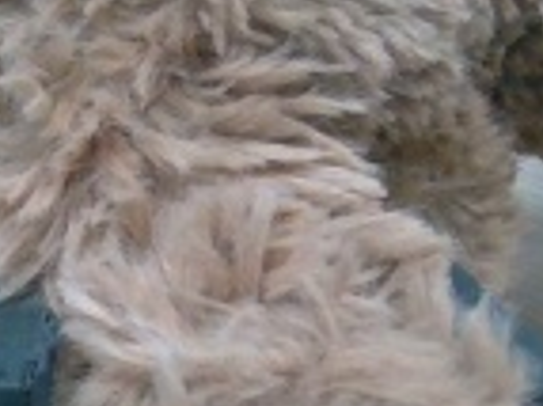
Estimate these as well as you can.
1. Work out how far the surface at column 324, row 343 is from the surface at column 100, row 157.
approx. 3.0 cm
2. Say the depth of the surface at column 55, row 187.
approx. 8.2 cm
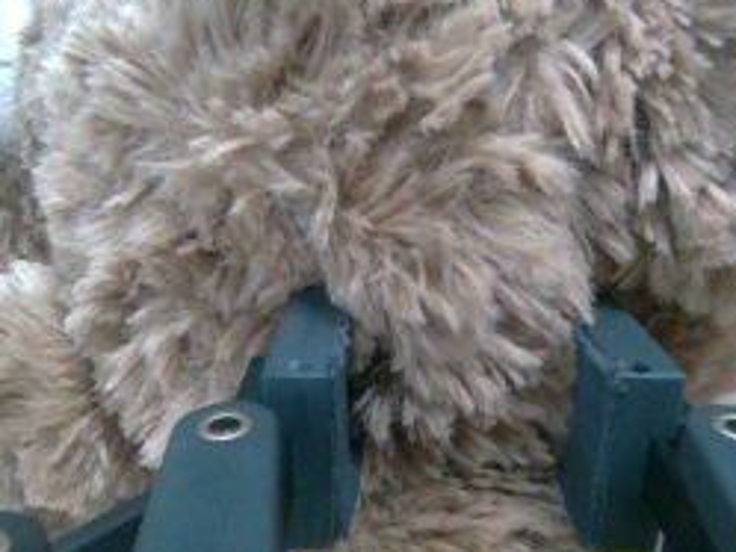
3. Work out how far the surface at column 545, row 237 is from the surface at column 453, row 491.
approx. 3.8 cm
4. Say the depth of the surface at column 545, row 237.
approx. 8.1 cm
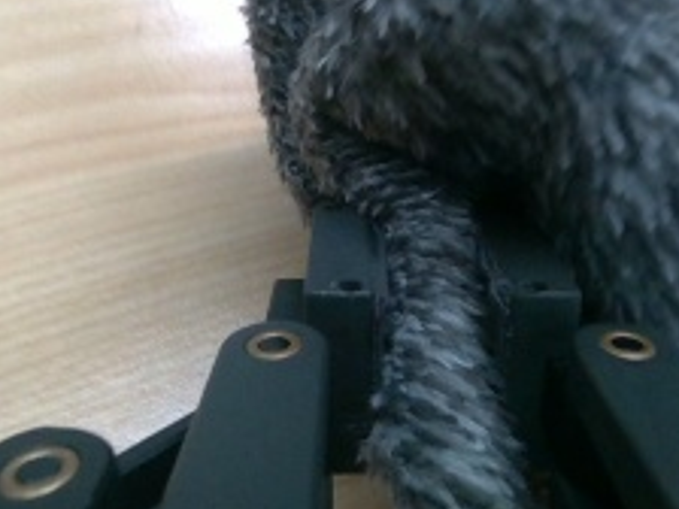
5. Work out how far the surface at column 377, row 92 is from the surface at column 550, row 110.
approx. 2.4 cm
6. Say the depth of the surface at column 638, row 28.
approx. 7.7 cm
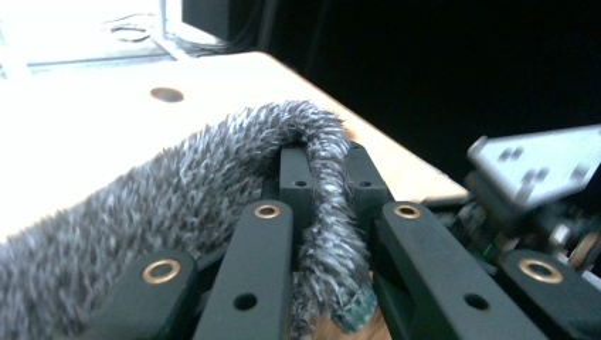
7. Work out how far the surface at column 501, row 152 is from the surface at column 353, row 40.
approx. 124.3 cm
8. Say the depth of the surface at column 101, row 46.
approx. 168.5 cm
